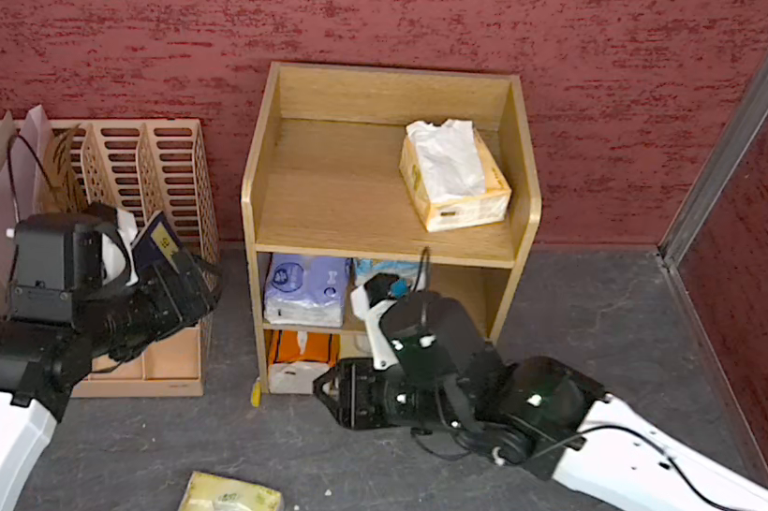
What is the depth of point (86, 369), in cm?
53.7
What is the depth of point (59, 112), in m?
1.058
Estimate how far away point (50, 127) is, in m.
1.013
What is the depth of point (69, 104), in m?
1.043
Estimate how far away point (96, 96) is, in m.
1.036
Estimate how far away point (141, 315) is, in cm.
62.2
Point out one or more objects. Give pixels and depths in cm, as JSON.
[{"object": "purple tissue pack", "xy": [300, 289], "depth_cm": 86.9}]
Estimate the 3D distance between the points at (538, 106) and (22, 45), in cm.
76.6
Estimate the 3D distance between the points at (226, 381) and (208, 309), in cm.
43.5
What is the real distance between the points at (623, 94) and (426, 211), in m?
0.462
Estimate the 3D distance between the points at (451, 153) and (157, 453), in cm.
58.0
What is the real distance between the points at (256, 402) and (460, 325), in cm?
54.8
